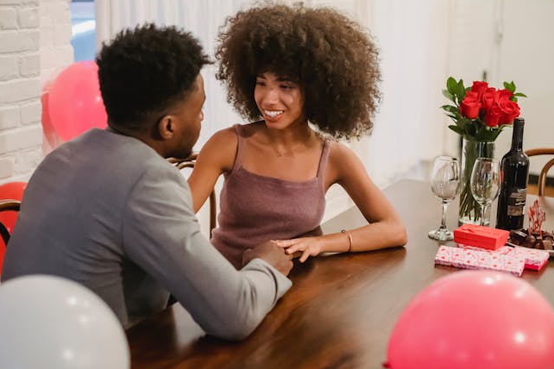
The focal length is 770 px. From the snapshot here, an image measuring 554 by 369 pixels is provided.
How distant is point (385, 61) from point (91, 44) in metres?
1.79

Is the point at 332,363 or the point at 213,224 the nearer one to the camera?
the point at 332,363

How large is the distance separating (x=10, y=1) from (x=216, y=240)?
926 mm

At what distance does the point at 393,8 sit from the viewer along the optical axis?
184 inches

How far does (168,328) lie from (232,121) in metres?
2.07

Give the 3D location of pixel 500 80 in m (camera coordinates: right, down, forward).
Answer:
(1.68, -0.78, 5.80)

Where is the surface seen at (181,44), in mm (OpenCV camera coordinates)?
(-175, -257, 1411)

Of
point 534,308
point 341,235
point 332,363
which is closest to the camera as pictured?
point 534,308

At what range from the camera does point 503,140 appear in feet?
19.0

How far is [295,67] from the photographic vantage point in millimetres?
1972

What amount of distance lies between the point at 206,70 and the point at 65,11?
0.68 meters

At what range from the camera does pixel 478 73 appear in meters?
5.82

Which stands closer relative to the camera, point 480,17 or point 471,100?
point 471,100

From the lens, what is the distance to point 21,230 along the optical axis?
1361 millimetres

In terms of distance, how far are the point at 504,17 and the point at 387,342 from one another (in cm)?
475

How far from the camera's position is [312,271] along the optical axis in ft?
5.65

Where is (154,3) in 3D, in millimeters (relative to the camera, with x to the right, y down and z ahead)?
(-463, -689, 2915)

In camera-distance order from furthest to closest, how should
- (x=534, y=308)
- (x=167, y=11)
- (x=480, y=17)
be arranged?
(x=480, y=17)
(x=167, y=11)
(x=534, y=308)

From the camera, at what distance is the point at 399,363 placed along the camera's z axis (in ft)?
3.57

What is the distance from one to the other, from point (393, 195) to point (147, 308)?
112cm

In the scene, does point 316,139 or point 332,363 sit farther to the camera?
point 316,139

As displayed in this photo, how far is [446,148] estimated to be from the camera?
5.78m

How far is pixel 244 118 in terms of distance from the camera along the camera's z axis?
7.48 ft
